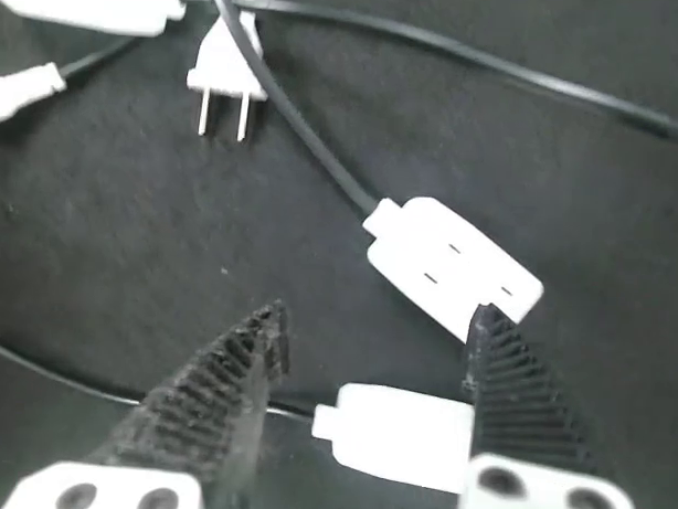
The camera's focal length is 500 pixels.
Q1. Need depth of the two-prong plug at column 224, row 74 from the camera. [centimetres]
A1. 15.2 centimetres

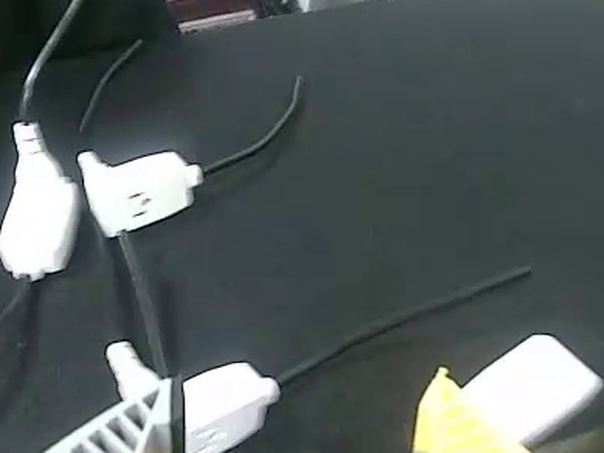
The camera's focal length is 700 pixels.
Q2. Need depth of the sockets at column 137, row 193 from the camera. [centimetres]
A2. 33.9 centimetres

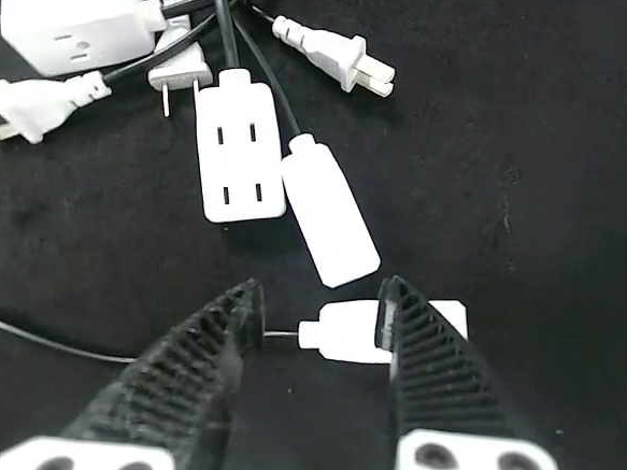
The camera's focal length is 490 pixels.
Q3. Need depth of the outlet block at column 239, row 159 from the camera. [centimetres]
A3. 17.4 centimetres

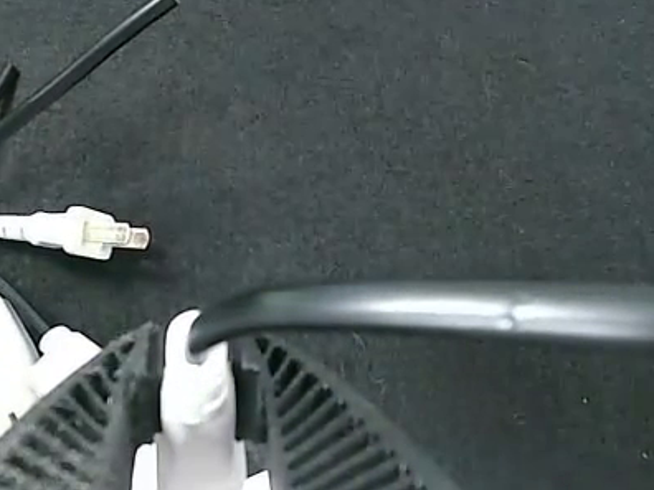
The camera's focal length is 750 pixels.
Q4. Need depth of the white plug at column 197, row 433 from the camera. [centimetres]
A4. 11.5 centimetres

